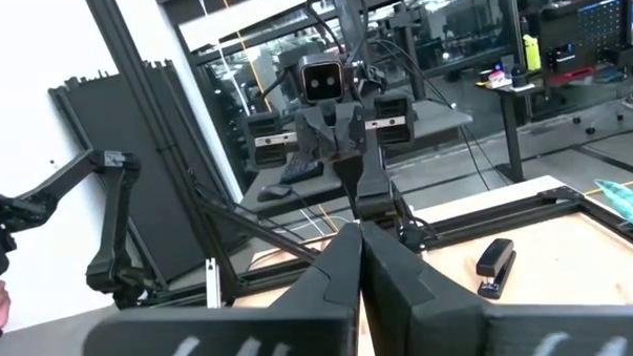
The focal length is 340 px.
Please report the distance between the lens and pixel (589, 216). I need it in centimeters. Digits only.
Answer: 59.9
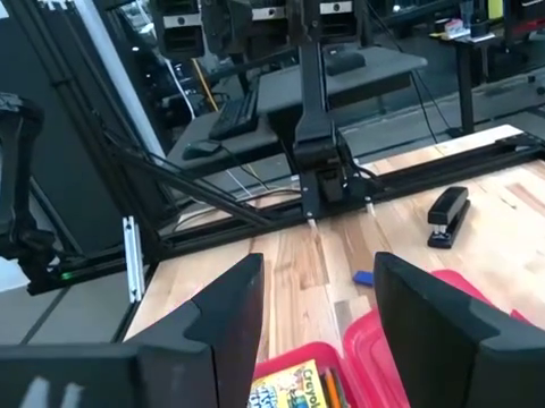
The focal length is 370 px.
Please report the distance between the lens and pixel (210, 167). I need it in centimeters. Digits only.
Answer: 101.4
